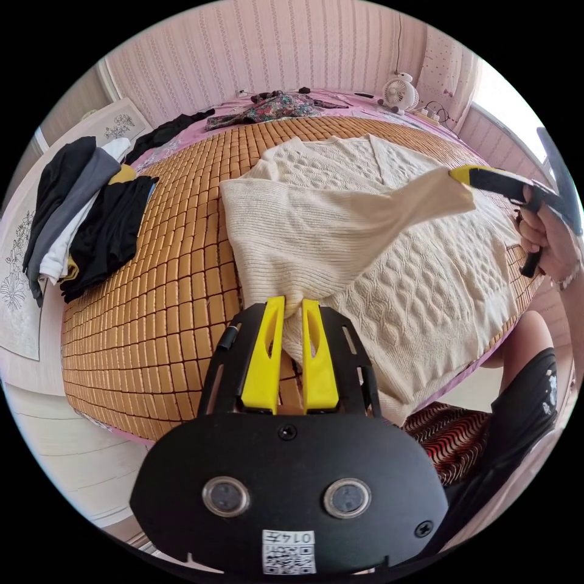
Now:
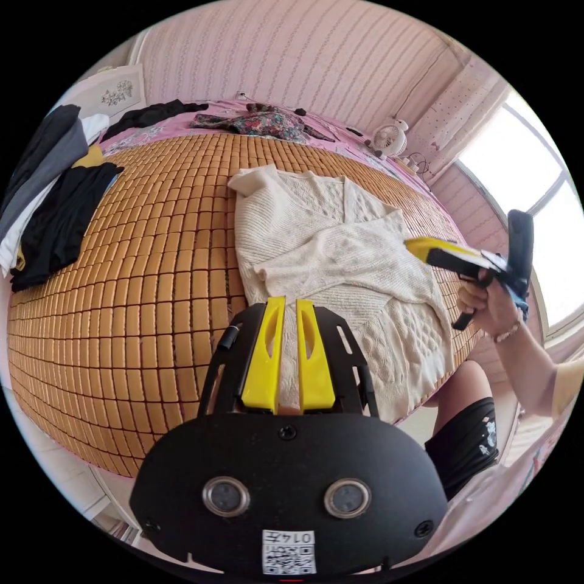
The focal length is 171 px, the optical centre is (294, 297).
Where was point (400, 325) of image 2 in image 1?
[457, 261]
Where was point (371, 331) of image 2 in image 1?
[429, 265]
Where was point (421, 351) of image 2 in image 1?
[483, 288]
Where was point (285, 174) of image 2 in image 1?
[311, 143]
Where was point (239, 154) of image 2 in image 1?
[262, 138]
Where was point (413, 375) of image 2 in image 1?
[479, 313]
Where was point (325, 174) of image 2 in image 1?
[349, 136]
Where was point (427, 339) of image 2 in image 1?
[487, 277]
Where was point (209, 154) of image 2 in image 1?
[235, 145]
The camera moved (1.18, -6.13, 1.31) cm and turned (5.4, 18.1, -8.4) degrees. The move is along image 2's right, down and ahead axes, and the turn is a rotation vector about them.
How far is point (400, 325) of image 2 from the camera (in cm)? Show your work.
Match in image 1: (457, 261)
Lens distortion: too large to triangulate
Estimated depth ≈ 31.8 cm
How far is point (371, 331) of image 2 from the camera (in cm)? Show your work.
Match in image 1: (429, 265)
Lens distortion: too large to triangulate
Estimated depth ≈ 29.3 cm
